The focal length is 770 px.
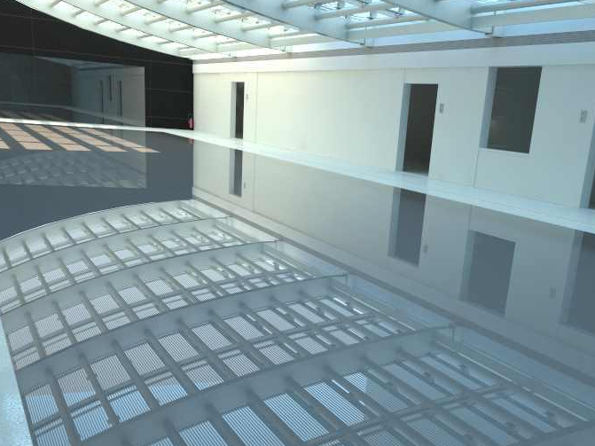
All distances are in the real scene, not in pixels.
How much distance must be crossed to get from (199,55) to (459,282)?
1324 inches

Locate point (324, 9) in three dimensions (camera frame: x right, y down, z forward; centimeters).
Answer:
(80, -564, 2302)

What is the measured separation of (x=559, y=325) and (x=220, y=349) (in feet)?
9.23

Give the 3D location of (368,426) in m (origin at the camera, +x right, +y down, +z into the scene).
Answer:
(0.35, 0.99, 3.71)

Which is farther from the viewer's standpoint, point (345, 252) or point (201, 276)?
point (345, 252)

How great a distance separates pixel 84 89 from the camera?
124 feet

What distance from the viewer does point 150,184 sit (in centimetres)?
1437

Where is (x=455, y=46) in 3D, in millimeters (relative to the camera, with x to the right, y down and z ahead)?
(3794, -4101, 19741)

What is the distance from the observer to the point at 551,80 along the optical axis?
54.0 ft

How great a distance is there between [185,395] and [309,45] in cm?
2464

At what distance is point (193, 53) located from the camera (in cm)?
3757

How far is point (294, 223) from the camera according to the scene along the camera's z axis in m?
10.8

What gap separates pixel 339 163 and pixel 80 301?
18259 millimetres

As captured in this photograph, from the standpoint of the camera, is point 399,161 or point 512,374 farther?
point 399,161

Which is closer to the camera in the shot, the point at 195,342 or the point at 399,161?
the point at 195,342

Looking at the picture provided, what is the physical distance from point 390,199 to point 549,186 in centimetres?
370

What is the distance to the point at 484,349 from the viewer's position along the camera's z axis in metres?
5.21

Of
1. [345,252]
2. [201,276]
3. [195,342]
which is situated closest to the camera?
[195,342]

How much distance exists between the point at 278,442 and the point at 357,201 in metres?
10.8

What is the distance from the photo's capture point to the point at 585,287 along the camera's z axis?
7.65m

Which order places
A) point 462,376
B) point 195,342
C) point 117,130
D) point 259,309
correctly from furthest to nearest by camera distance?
point 117,130 → point 259,309 → point 195,342 → point 462,376

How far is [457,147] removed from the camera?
19.5 metres

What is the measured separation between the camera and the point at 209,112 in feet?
127
